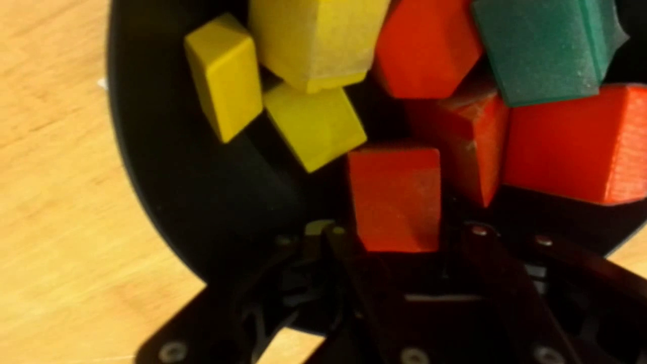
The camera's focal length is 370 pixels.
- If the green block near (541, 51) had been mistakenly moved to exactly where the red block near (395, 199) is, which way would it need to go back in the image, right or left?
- right
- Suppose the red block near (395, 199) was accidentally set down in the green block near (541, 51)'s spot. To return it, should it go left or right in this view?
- left
